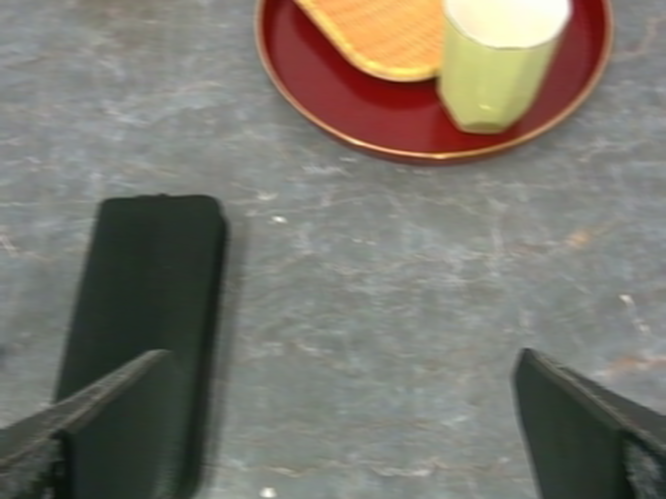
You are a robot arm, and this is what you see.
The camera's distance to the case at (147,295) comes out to 437 mm.
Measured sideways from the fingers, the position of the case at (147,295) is 145 mm to the left.
